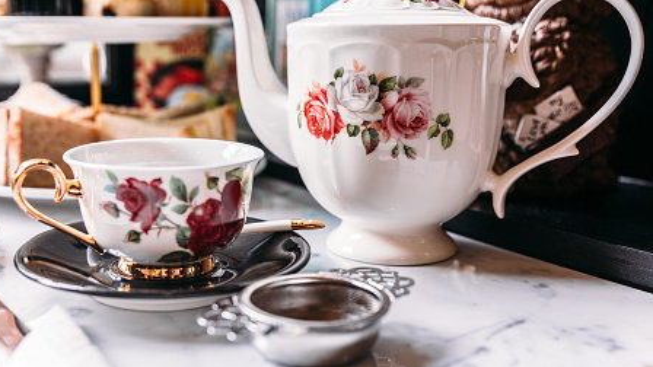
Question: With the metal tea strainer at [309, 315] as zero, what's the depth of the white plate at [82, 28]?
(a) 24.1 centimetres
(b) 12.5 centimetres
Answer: (a) 24.1 centimetres

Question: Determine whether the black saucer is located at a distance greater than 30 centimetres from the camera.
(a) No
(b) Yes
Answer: (b) Yes

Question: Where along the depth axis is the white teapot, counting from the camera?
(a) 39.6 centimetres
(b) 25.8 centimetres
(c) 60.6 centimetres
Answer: (c) 60.6 centimetres

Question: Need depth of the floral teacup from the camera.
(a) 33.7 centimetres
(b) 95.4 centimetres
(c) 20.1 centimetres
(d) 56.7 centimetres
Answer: (d) 56.7 centimetres

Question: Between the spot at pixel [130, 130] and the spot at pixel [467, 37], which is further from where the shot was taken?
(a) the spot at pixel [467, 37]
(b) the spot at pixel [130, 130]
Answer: (b) the spot at pixel [130, 130]

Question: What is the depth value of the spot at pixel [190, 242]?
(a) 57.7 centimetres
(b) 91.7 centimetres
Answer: (a) 57.7 centimetres

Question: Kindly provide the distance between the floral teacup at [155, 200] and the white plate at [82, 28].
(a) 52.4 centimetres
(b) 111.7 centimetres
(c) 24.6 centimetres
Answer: (c) 24.6 centimetres

